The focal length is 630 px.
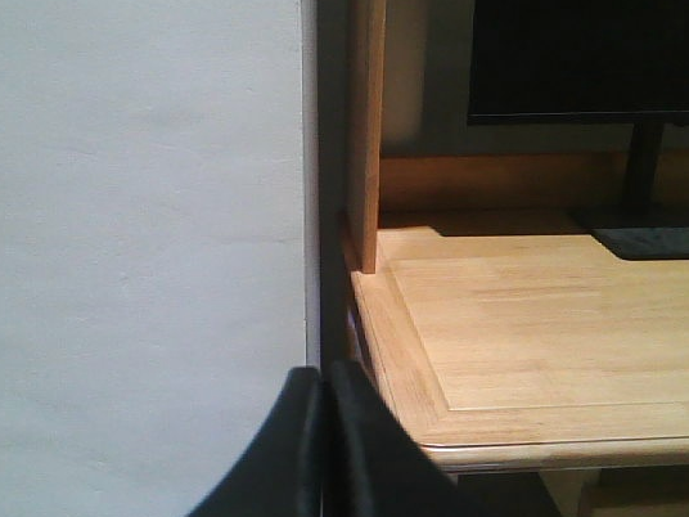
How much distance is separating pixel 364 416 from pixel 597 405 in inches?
18.29

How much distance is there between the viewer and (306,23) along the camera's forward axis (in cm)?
63.7

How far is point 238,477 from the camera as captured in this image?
80 mm

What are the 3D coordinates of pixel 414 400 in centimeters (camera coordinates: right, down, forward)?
(5.6, 11.3, 51.1)

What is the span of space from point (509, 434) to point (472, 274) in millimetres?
290

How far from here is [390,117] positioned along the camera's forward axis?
0.924m

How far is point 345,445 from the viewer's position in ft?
0.313

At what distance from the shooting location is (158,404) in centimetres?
78.8

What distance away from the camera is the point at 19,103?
0.639 metres

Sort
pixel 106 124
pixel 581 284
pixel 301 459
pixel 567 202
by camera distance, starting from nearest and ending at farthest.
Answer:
pixel 301 459 < pixel 106 124 < pixel 581 284 < pixel 567 202

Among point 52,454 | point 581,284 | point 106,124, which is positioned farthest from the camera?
point 52,454

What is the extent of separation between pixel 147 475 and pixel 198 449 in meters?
0.078

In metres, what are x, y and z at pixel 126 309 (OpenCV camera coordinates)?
(-0.255, 0.059, 0.737)

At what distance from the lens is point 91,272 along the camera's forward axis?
0.716m

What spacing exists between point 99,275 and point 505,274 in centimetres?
46.6

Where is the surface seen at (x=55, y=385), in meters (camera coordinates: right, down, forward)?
(-0.351, 0.154, 0.767)

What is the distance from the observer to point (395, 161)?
92.3 cm

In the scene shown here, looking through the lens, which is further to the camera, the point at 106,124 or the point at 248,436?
the point at 248,436

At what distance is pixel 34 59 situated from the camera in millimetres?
624

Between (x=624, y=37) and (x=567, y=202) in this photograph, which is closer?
(x=624, y=37)

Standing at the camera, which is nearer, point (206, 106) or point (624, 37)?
point (206, 106)

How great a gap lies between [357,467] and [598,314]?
61.9cm

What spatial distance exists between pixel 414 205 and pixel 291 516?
89.5 cm
